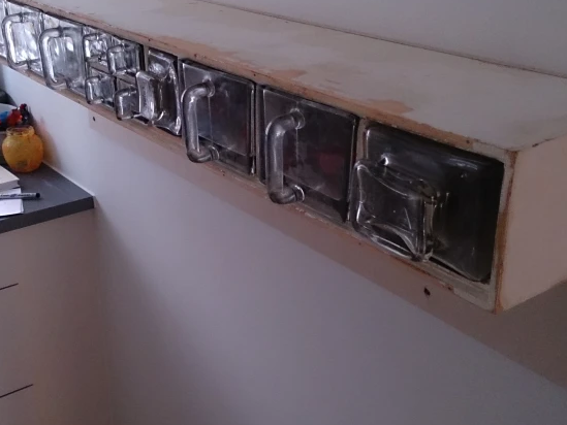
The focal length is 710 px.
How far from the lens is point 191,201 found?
130 cm

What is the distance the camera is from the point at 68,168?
178 cm

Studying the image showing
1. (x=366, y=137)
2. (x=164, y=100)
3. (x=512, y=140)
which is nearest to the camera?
(x=512, y=140)

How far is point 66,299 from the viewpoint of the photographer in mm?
1773

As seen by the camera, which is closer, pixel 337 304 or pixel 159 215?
pixel 337 304

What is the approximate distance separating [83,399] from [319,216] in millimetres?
1390

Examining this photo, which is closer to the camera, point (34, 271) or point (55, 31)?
point (55, 31)

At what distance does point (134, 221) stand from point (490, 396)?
92 cm

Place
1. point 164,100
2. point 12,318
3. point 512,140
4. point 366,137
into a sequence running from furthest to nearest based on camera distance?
point 12,318 > point 164,100 > point 366,137 > point 512,140

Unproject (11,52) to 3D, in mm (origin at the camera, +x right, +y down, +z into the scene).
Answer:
(-484, -287, 1235)

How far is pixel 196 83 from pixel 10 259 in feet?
3.31

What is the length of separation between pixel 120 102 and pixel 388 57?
417 millimetres

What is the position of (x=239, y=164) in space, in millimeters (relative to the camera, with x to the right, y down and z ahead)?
(-53, -57, 836)

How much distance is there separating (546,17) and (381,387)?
0.54m

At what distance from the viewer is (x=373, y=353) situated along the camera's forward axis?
992mm

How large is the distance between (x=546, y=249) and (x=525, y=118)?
0.11 m

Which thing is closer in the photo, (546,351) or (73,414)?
(546,351)

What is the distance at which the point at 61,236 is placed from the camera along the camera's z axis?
67.3 inches

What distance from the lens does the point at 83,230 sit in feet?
5.68

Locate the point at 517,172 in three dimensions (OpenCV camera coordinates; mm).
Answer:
(165, -28, 509)

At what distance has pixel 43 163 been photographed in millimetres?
1878

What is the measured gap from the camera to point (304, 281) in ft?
3.55

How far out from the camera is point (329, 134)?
690mm
